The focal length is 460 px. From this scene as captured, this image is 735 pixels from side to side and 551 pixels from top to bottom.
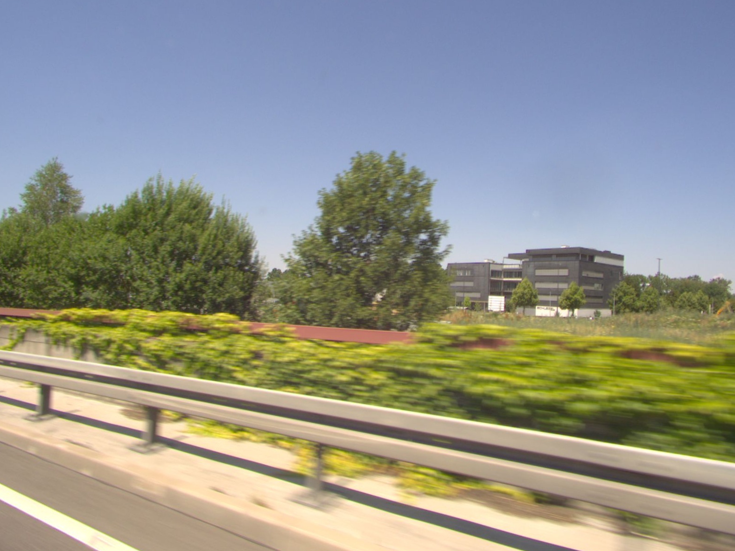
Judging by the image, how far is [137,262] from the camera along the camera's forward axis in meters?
18.2

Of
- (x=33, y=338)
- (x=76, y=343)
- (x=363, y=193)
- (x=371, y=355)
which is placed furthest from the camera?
(x=363, y=193)

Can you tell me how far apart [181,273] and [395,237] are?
9.45m

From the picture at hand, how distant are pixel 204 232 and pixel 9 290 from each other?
1248 cm

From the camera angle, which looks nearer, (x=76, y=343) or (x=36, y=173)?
(x=76, y=343)

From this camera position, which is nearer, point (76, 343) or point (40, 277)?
point (76, 343)

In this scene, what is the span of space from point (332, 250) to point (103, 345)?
36.4ft

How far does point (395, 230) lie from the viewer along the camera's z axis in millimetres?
15881

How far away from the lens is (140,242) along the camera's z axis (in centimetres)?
1825

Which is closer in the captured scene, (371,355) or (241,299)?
(371,355)

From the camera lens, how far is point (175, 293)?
57.6 feet

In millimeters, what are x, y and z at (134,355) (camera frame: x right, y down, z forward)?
(-2977, 980, 5816)

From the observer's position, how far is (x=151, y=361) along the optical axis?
5562 millimetres

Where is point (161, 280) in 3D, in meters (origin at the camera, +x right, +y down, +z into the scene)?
(-8.02, 0.20, 17.77)

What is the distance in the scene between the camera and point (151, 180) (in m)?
19.5

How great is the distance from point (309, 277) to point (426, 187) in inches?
209

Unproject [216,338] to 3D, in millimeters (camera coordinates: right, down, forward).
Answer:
(-1763, 706, 5332)

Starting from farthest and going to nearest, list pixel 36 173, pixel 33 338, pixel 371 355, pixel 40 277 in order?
pixel 36 173, pixel 40 277, pixel 33 338, pixel 371 355

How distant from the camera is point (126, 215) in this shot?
61.3 ft

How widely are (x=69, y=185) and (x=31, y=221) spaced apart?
376 centimetres

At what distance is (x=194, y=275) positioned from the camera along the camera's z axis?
1770cm

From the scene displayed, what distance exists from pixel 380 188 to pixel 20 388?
39.4ft

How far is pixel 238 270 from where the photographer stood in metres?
20.4
